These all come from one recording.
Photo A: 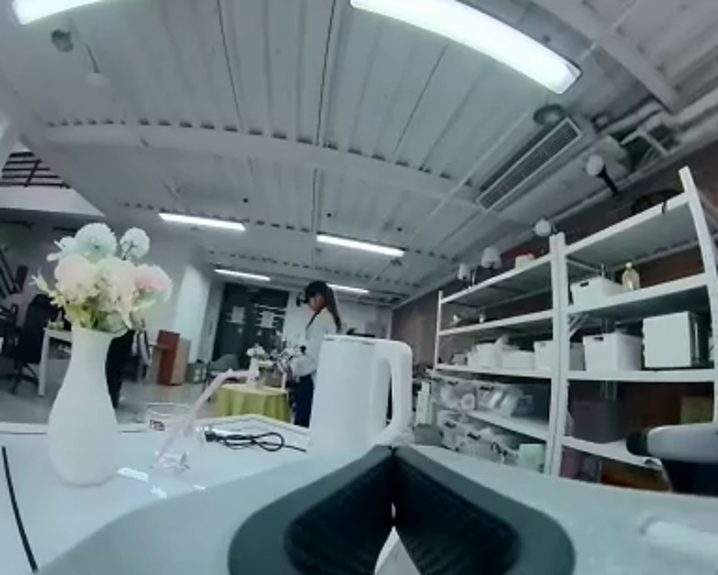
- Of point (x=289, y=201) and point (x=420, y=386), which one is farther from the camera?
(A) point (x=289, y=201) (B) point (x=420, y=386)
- B
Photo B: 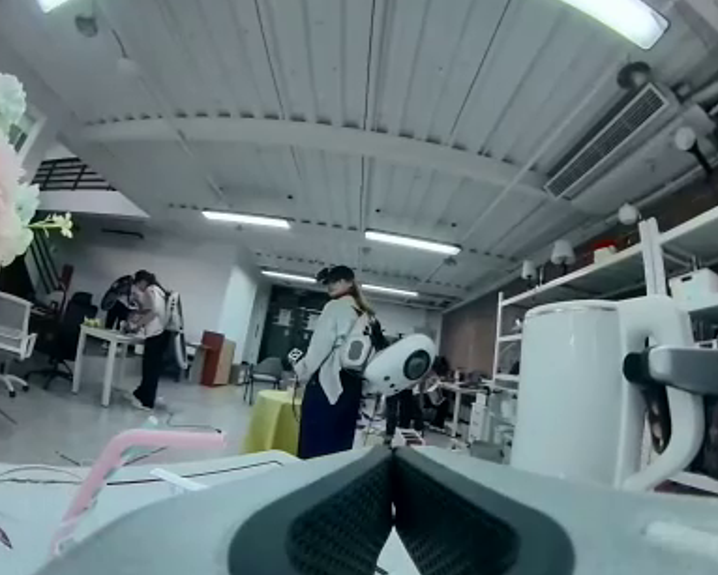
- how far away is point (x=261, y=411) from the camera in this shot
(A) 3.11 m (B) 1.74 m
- B
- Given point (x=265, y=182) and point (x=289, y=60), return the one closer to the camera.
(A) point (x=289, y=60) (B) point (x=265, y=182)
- A
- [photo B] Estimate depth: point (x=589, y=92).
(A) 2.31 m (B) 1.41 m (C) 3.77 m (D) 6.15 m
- B
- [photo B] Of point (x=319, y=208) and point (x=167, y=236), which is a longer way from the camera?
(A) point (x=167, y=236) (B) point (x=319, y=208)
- A
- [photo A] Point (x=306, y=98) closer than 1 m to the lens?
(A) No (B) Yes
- A
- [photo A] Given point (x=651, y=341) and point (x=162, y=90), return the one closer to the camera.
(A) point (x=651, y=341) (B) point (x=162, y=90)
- A
